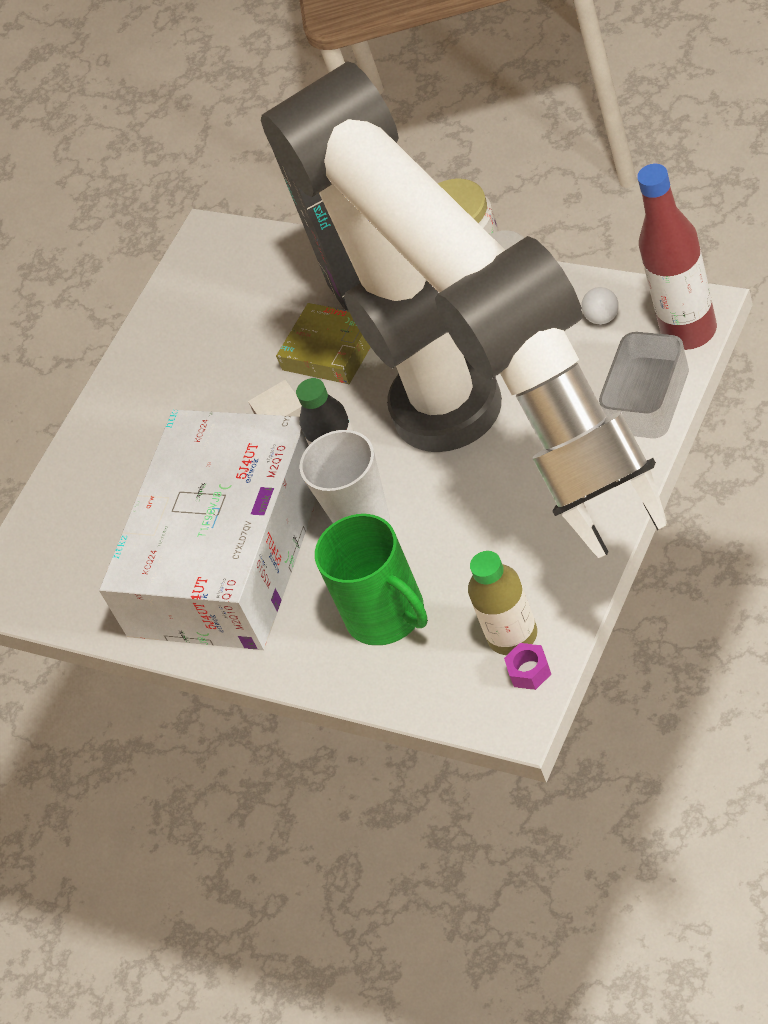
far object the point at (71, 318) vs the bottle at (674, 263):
the point at (71, 318)
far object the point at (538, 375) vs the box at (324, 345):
the box at (324, 345)
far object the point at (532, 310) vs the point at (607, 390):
the point at (607, 390)
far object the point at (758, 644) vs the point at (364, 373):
the point at (758, 644)
